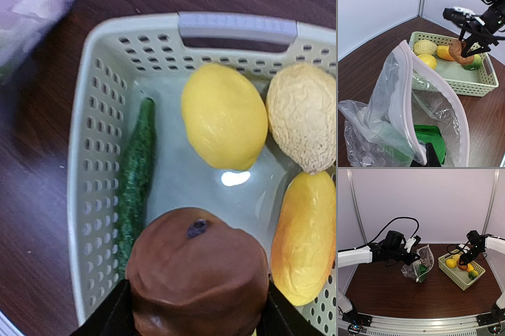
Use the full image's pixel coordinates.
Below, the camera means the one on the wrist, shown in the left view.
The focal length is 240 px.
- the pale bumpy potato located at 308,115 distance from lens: 13.4 centimetres
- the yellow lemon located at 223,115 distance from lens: 15.6 centimetres
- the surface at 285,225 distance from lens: 16.2 centimetres
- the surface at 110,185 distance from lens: 19.2 centimetres
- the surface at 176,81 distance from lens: 21.5 centimetres
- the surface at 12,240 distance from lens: 25.3 centimetres
